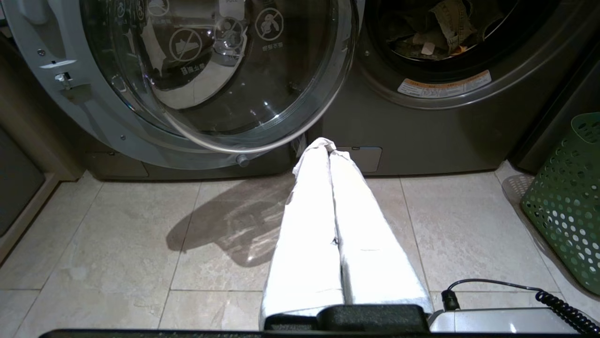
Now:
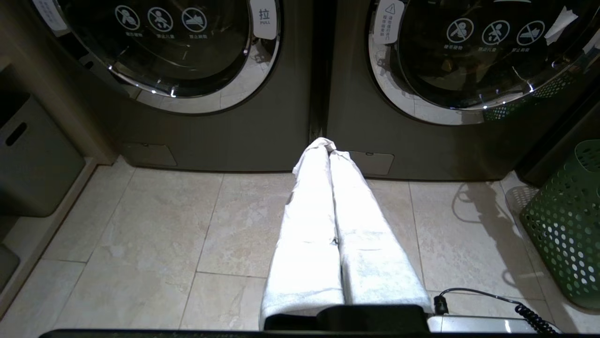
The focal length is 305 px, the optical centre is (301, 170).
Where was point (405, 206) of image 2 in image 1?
[398, 203]
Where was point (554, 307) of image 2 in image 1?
[571, 298]
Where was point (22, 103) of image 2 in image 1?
out of view
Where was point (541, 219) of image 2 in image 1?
[544, 205]
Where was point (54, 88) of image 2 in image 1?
[0, 90]
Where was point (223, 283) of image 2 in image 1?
[201, 301]
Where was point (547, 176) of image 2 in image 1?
[542, 161]
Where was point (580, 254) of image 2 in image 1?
[593, 236]
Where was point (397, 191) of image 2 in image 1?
[388, 189]
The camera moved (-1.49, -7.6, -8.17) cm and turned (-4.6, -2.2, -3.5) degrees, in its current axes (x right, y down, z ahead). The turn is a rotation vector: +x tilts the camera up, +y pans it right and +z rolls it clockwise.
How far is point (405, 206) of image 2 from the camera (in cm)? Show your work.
Same point in image 1: (398, 203)
Lens distortion: small
Without the rotation = (398, 203) rotated by (4.6, 2.2, 3.5) degrees = (409, 185)
Parallax in y = 185 − 206 = -21 px
Pixels from centre = 185 − 170 = 15 px
Depth = (focal length × move down − pixels from centre × move ahead) ÷ parallax = (305 × (-7.6) − 15 × (-8.17)) ÷ (-21) = (-2318 − (-122.55)) ÷ (-21) = -2195.45 ÷ (-21) = 104.5 cm
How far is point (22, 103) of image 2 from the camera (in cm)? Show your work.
Same point in image 1: out of view, so can't triangulate
Depth ≈ 85.6 cm
